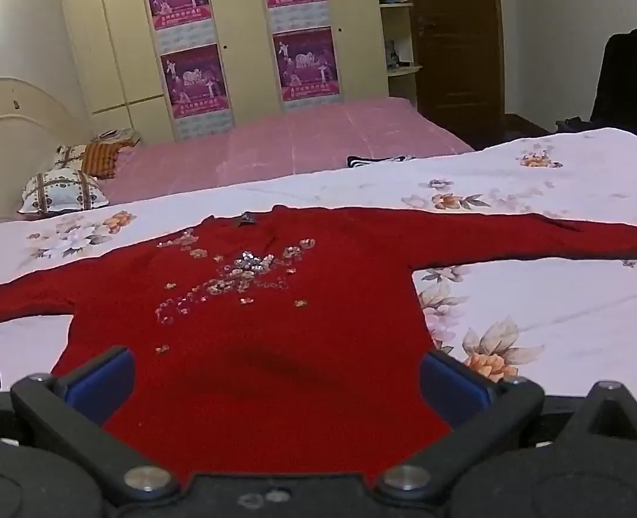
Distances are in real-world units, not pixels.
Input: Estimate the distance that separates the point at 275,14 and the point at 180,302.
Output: 2.57 meters or so.
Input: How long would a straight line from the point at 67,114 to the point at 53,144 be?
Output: About 0.32 meters apart.
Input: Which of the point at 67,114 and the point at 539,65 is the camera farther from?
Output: the point at 539,65
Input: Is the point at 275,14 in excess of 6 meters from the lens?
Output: No.
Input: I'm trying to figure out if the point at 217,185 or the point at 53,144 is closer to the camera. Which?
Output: The point at 217,185 is nearer the lens.
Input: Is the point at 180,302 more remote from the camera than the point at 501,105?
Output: No.
